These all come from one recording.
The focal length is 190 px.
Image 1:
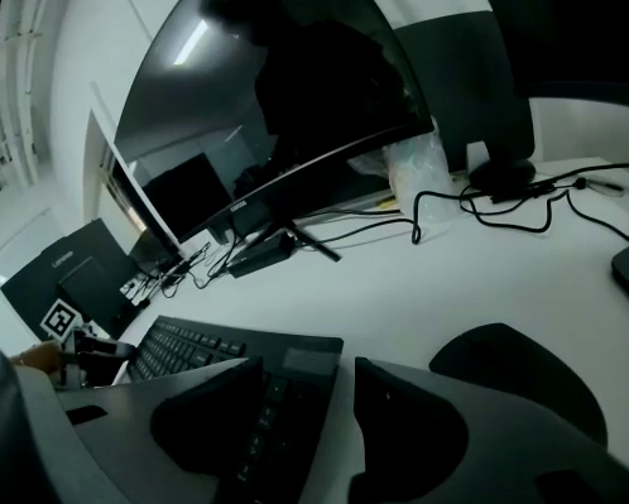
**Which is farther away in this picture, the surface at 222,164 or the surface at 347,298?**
The surface at 222,164

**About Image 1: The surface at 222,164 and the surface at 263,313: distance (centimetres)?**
24.9 centimetres

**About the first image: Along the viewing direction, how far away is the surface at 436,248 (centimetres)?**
18.5 centimetres

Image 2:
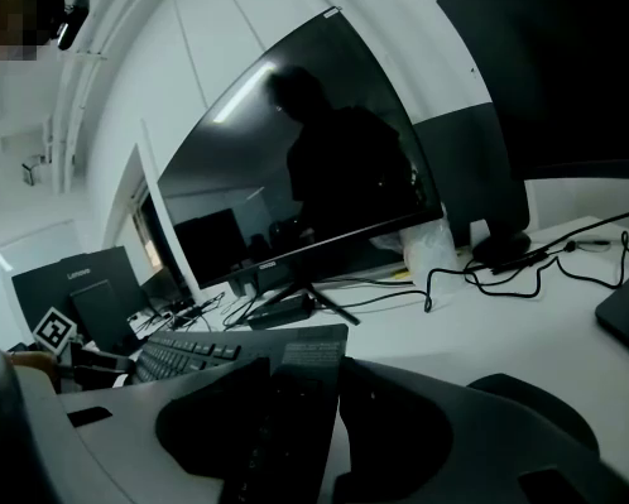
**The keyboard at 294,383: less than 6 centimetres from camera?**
No

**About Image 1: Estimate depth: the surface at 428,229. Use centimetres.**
21.5 centimetres

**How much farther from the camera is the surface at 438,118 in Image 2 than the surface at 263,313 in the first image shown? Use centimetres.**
4.3 centimetres

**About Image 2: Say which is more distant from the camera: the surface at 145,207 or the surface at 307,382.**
The surface at 145,207

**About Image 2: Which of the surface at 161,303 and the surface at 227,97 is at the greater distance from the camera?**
The surface at 161,303

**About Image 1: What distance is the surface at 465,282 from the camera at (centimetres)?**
13.7 centimetres

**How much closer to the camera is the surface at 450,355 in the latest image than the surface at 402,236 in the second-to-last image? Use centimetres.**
7.8 centimetres

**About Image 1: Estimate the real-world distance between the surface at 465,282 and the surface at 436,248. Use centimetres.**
5.6 centimetres

